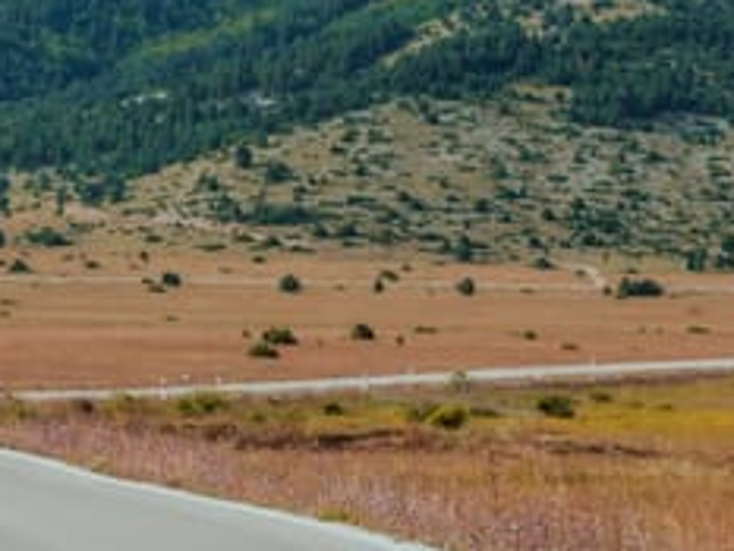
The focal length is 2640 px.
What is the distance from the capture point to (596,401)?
72105mm

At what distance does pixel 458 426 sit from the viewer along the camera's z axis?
55542 millimetres

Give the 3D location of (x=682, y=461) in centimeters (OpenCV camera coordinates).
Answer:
(527, 311, 4435)

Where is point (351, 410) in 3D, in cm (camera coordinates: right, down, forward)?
(-38, 323, 6287)

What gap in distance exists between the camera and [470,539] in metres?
19.8

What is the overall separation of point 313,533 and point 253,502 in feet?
14.4

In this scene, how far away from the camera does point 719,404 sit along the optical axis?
7280cm

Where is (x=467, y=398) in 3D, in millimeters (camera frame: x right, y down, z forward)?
(2736, 3341, 71843)

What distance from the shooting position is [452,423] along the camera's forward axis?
185 feet

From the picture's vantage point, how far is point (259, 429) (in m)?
49.4

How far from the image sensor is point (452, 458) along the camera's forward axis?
41.4 m

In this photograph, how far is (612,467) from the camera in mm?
40227

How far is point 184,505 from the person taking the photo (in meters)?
25.1
